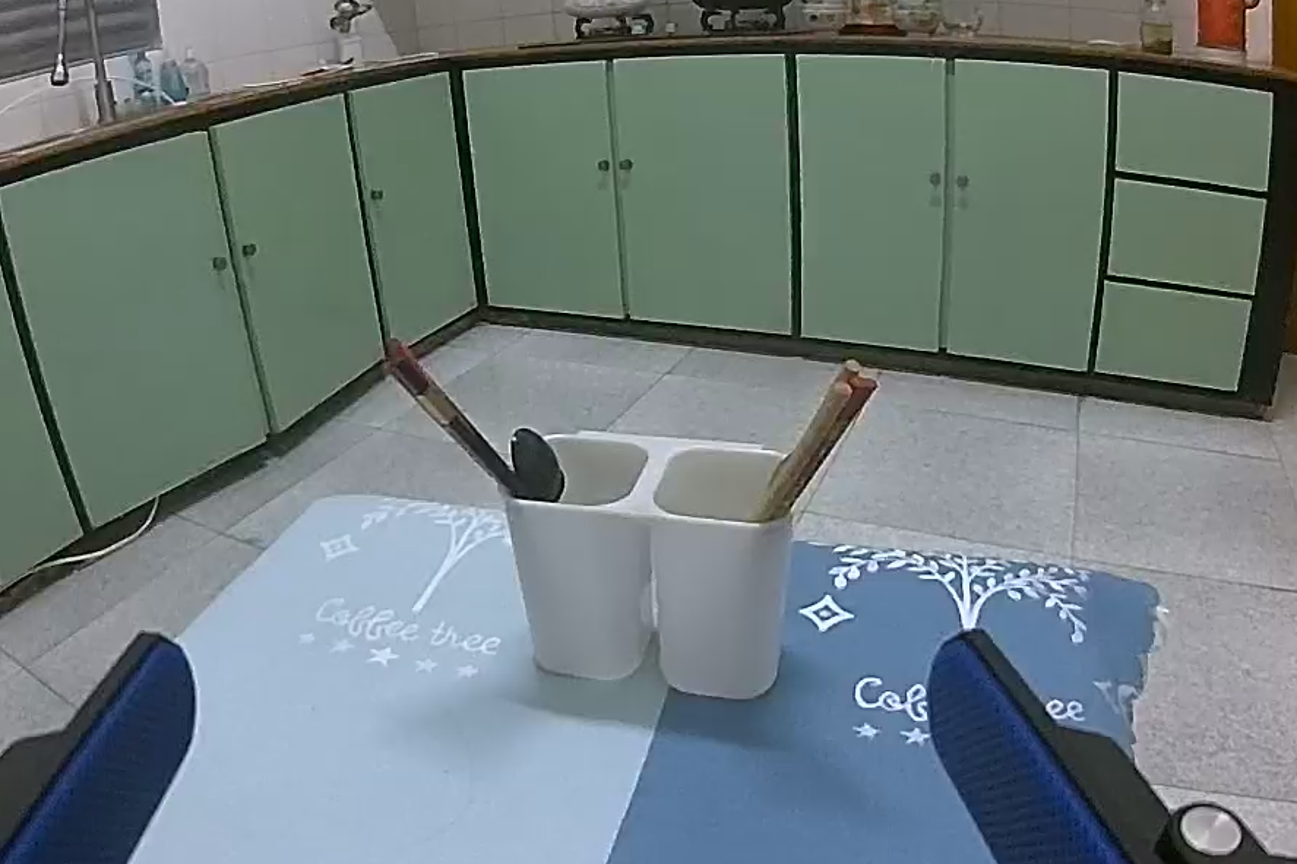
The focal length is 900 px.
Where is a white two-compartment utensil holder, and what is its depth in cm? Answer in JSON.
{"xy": [645, 537], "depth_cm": 44.2}
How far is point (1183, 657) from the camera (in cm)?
105.0
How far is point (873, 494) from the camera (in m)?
1.573
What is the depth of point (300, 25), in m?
2.495
